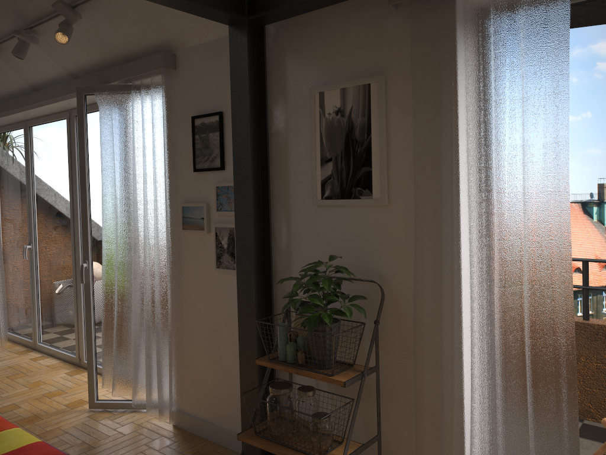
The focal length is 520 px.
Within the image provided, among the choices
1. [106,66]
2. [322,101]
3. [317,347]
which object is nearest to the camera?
[317,347]

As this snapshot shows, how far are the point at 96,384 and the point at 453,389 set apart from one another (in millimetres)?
2627

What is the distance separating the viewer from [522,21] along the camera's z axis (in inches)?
75.6

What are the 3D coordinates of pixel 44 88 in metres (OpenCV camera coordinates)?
(-2.13, -0.96, 4.32)

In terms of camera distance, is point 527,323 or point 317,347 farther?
point 317,347

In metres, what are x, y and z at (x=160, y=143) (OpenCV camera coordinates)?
(-0.91, -0.39, 3.34)

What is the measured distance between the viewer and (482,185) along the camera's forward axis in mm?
2031

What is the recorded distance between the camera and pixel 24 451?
3.05 m

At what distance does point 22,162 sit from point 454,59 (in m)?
4.65

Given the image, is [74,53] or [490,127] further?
[74,53]

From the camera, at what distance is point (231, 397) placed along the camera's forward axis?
3050 millimetres

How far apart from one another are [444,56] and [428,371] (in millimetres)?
1295

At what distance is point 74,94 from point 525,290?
3540mm

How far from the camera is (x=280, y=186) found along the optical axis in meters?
2.75

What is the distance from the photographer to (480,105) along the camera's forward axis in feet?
6.64

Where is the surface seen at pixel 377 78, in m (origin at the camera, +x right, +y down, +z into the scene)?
(0.33, -0.56, 2.32)

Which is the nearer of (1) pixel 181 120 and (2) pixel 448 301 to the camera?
(2) pixel 448 301

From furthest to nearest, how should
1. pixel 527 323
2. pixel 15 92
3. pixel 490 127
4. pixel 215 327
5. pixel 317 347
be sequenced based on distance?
pixel 15 92 > pixel 215 327 > pixel 317 347 > pixel 490 127 > pixel 527 323

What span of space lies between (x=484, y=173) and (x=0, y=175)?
17.4ft

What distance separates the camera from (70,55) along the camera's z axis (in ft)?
12.3

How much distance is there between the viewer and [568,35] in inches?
72.3

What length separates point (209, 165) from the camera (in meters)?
3.07

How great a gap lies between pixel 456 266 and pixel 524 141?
1.80 feet
